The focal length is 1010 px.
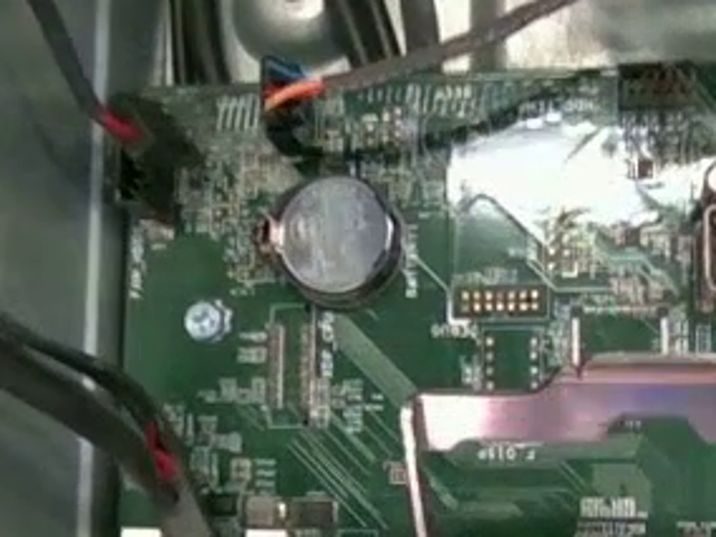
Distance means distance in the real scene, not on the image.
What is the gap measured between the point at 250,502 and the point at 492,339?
0.051 m

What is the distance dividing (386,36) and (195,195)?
0.159 feet

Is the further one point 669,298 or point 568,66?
point 568,66

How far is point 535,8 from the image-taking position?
161mm

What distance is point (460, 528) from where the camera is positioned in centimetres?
16.6

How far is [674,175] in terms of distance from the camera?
0.170m

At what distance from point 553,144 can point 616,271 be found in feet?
0.082

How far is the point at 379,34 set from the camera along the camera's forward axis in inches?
7.92

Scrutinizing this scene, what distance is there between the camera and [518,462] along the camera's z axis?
0.543 ft

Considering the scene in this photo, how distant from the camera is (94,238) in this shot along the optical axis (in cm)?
18.5

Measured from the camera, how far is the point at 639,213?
17.0 cm

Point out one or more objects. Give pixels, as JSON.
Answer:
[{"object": "cpu cover", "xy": [656, 384]}]

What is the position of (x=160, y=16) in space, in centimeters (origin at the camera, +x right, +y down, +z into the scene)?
(-3.8, -4.9, 21.3)

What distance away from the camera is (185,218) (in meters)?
0.189

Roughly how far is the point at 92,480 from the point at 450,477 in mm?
62

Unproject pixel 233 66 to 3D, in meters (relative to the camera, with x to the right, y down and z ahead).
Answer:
(-0.024, -0.039, 0.212)
